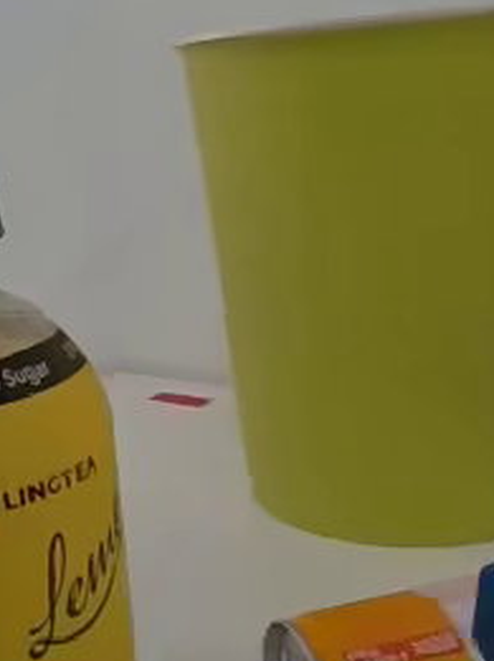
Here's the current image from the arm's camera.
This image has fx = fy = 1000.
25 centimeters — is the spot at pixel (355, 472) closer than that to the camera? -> no
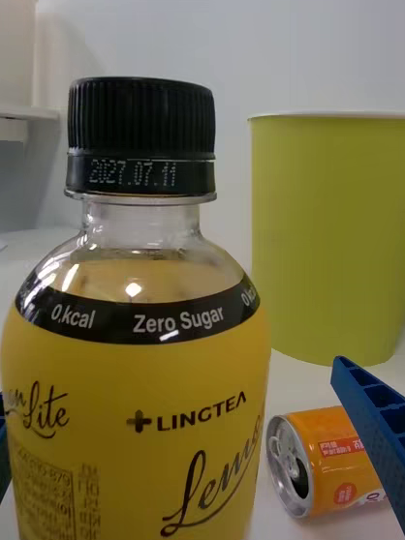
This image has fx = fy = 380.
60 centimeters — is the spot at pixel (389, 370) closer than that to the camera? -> yes
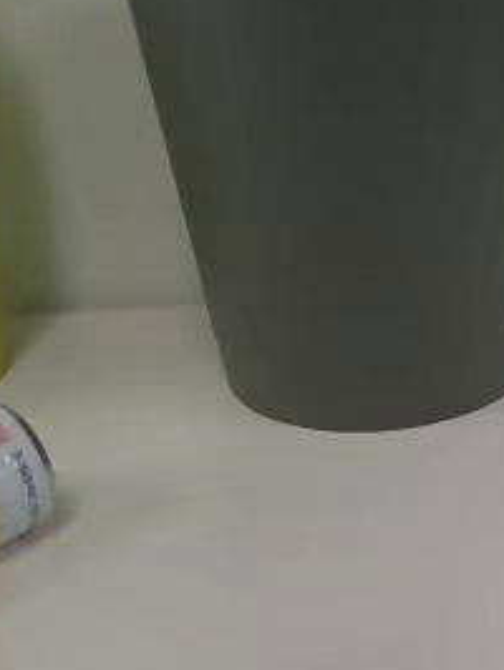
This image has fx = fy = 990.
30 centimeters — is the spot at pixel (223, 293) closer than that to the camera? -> no
